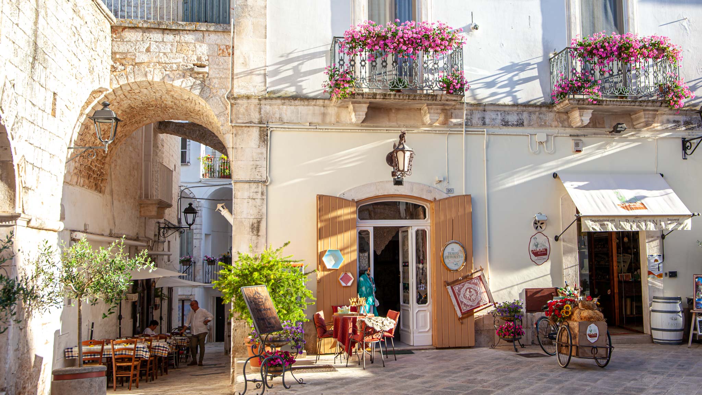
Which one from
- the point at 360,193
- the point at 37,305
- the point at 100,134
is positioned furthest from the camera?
the point at 360,193

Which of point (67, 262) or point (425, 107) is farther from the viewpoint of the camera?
point (425, 107)

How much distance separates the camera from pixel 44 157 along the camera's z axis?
6.75 m

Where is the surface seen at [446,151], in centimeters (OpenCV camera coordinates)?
(148, -72, 932)

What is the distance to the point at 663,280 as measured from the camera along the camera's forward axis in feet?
31.8

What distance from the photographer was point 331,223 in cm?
873

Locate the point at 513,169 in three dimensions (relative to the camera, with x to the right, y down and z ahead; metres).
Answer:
(2.57, -0.44, 9.51)

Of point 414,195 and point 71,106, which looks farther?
point 414,195

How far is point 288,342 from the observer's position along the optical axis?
6.76 metres

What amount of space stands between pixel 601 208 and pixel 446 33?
3.52 metres

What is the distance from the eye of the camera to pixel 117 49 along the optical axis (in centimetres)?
878

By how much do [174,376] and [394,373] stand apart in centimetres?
472

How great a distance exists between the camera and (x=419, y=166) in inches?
364

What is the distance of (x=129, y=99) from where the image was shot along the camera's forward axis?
938cm

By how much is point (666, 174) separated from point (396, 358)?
5.49 m

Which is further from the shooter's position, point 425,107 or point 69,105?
point 425,107

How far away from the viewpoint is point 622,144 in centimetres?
982

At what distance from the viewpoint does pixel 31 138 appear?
6.36 meters

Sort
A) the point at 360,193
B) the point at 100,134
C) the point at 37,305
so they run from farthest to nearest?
the point at 360,193 → the point at 100,134 → the point at 37,305

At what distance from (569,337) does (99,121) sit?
622 cm

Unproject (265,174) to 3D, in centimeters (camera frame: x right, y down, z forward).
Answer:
(-125, -34, 877)

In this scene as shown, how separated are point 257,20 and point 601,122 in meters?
5.71

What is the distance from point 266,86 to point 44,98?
3.17 m
